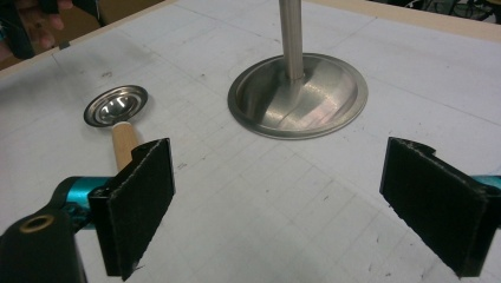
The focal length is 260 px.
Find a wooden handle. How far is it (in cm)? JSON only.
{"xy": [125, 143], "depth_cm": 23.8}
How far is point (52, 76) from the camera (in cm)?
40.2
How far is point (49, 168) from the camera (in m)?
0.260
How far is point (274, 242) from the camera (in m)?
0.174
